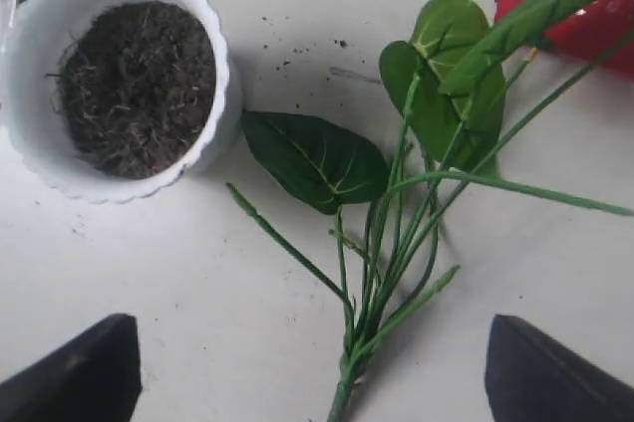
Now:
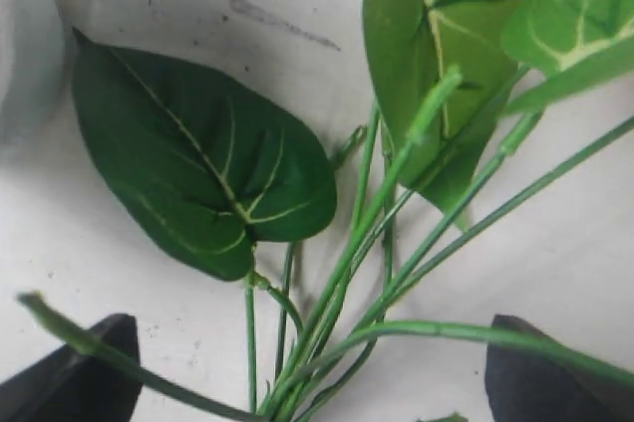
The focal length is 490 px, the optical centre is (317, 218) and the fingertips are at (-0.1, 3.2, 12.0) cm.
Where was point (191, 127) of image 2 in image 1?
[302, 146]
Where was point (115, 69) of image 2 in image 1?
[261, 121]
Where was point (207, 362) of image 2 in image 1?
[322, 297]
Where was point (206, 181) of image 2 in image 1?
[311, 171]
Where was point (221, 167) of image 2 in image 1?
[319, 165]
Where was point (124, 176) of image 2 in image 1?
[270, 162]
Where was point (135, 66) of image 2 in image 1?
[271, 119]
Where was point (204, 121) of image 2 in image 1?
[309, 143]
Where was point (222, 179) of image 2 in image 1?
[320, 171]
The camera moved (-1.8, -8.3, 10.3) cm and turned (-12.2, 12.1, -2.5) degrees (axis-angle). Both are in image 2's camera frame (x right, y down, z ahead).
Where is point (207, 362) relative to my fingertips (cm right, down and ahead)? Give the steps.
In image 1: (322, 297)
Lens distortion: small
Corrected for the turn = (322, 297) rotated by (12.2, -12.1, 2.5) degrees = (216, 190)
Shift in y = 190 - 362 = -172 px
Pixels from centre = 190 - 218 = -28 px
Depth = (focal length × move down - pixels from centre × move ahead) / shift = (490 × (-8.3) - (-28) × 10.3) / (-172) = (-4067 - (-288.4)) / (-172) = -3778.6 / (-172) = 22.0 cm
Right of the camera = (x - centre x) × depth / focal length = (207 - 317) × 22.0 / 490 = -4.9 cm
Down from the camera = (y - centre y) × depth / focal length = (362 - 218) × 22.0 / 490 = 6.5 cm
Offset = (right, down, depth) - fingertips = (-4.9, 6.5, 22.0) - (-0.1, 3.2, 12.0) = (-4.8, 3.3, 10.0) cm
Between the fingers? no
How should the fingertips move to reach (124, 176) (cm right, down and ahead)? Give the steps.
In image 1: (270, 162)
Lens distortion: small
Corrected for the turn = (270, 162) rotated by (12.2, -12.1, 2.5) degrees = (161, 42)
Shift in y = 42 - 176 = -134 px
Pixels from centre = 42 - 218 = -176 px
Depth = (focal length × move down - pixels from centre × move ahead) / shift = (490 × (-8.3) - (-176) × 10.3) / (-134) = (-4067 - (-1812.8)) / (-134) = -2254.2 / (-134) = 16.8 cm
Right of the camera = (x - centre x) × depth / focal length = (124 - 317) × 16.8 / 490 = -6.6 cm
Down from the camera = (y - centre y) × depth / focal length = (176 - 218) × 16.8 / 490 = -1.4 cm
Offset = (right, down, depth) - fingertips = (-6.6, -1.4, 16.8) - (-0.1, 3.2, 12.0) = (-6.5, -4.6, 4.8) cm
Between the fingers? no
